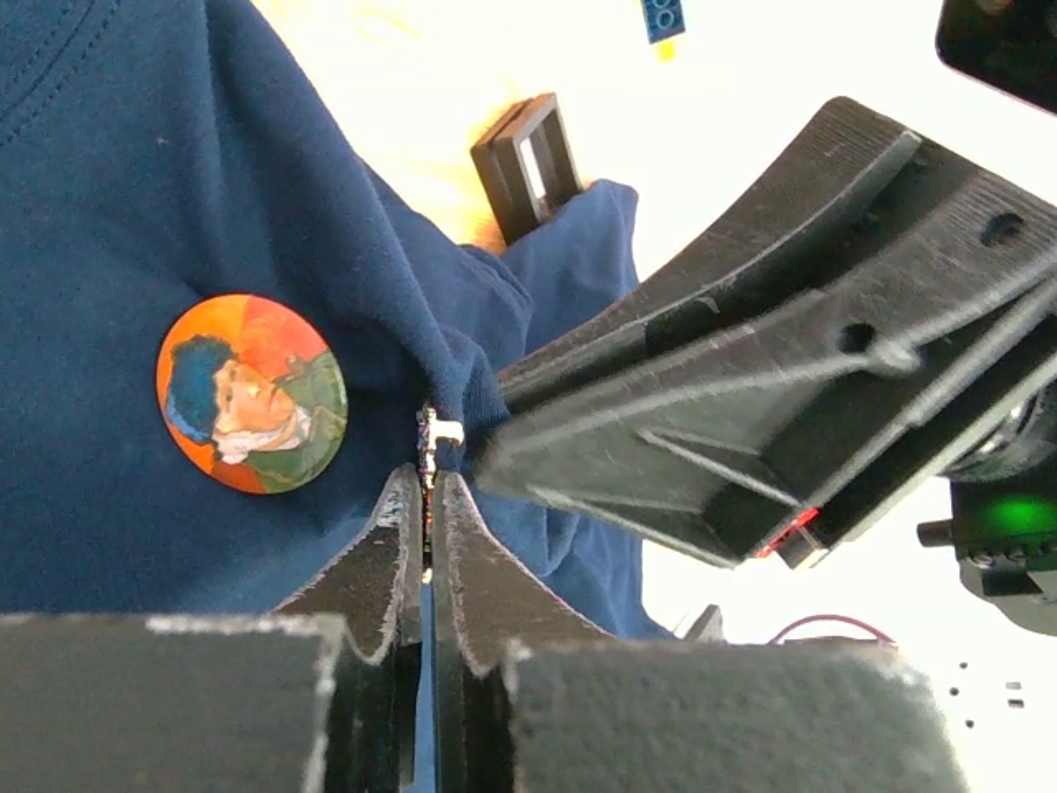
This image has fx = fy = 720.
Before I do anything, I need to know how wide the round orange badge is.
5.1 cm

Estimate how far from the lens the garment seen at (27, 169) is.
16.0 cm

